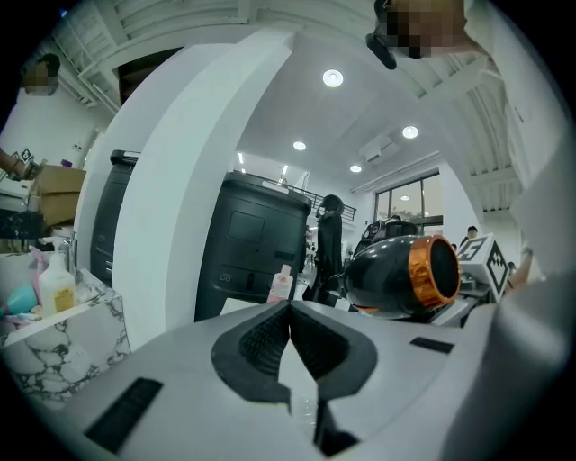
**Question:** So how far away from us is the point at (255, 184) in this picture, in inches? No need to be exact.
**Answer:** about 23 in

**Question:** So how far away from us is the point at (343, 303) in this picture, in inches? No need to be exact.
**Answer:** about 19 in

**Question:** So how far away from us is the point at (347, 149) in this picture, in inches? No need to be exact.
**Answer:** about 195 in

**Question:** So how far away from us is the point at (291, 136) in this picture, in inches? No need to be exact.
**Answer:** about 193 in

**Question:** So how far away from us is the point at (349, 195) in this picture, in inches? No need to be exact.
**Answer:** about 278 in

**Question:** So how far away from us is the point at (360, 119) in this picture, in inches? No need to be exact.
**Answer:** about 141 in

